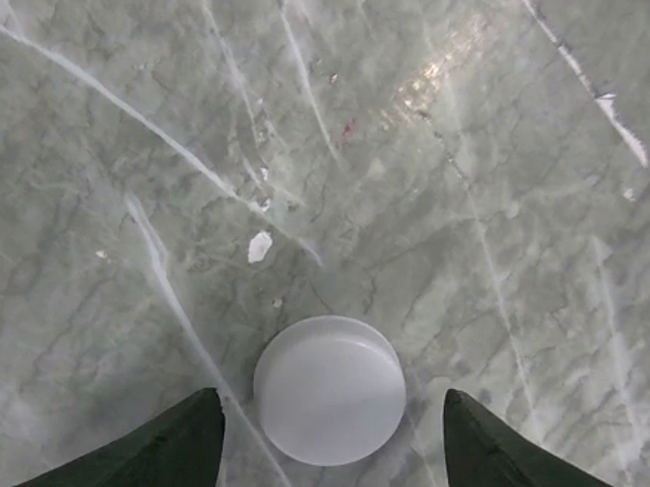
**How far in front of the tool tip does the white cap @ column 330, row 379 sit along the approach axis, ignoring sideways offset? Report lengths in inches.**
0.3 inches

